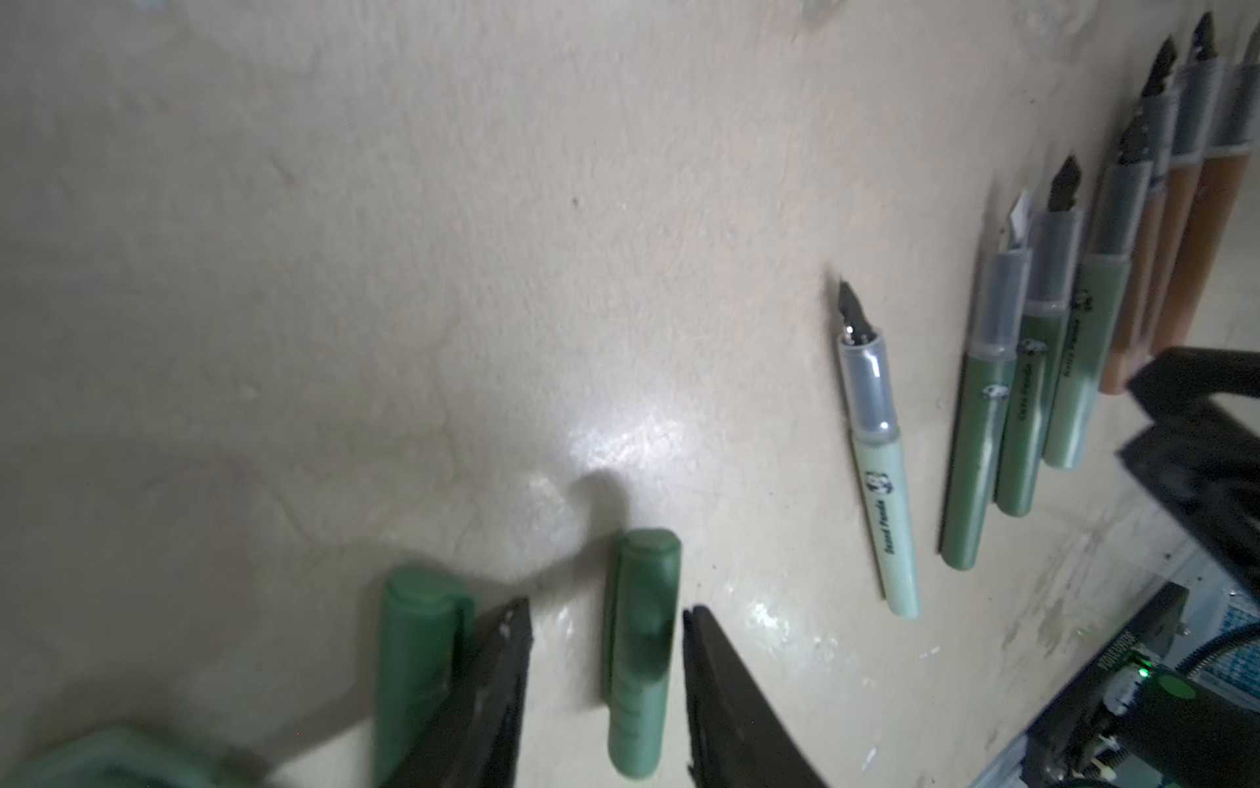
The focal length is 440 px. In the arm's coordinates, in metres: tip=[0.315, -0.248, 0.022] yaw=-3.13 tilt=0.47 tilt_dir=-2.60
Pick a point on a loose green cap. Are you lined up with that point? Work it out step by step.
Loose green cap: pixel (640, 655)
Going straight down, the gripper lands at: (584, 604)
Offset right in the picture ≈ 0.008 m
Offset up in the picture ≈ -0.005 m
Picture right, in the arm's axes = (cos(yaw), sin(yaw)) = (cos(-3.13), sin(-3.13)) = (-1.000, -0.012)
Picture up, in the arm's axes = (-sin(yaw), cos(yaw)) = (0.012, -1.000)
Move = offset right · picture right + offset up · picture up = 0.008 · (-1.000, -0.012) + (-0.005) · (0.012, -1.000) = (-0.008, 0.005) m
Target = tip + move = (0.315, -0.248) + (-0.008, 0.005) = (0.307, -0.243) m
Length of the move = √((-0.008)² + 0.005²) = 0.009 m
Lined up (within 0.02 m)? 0.009 < 0.02, so yes
